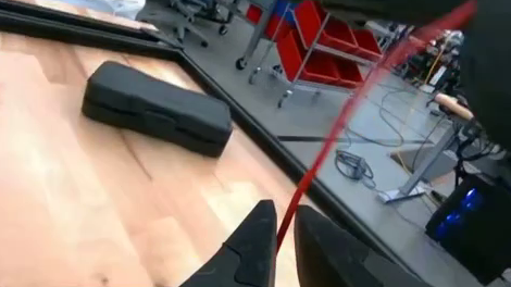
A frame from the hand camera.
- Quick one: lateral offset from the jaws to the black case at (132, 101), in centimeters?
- Left: 13.5 centimeters
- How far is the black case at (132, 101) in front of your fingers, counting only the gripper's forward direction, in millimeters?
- 260 millimeters
